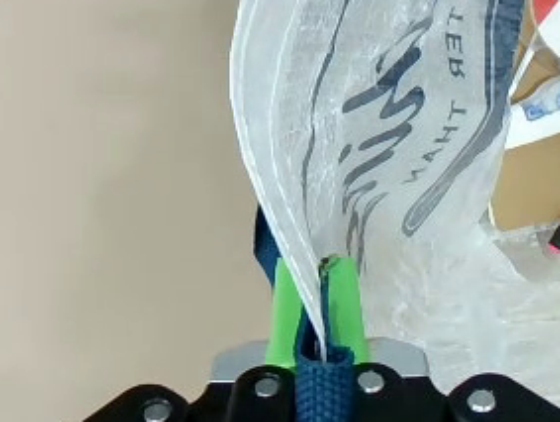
Please give distance of the spot at pixel (165, 74) from the brown cardboard pack at (531, 185). (Unit: cm) Round it.
19
Distance, the spot at pixel (507, 211) to the spot at pixel (26, 393) (cm)? Round it.
30
Distance from the spot at pixel (171, 216) to the spot at pixel (4, 131) (cm)? Round it.
10
Tell me the distance from the viewpoint to the brown cardboard pack at (531, 185). (Unit: cm) Round it.
34
If I'm looking through this camera, how far away is the spot at pixel (507, 211) (cm)? Round it.
35
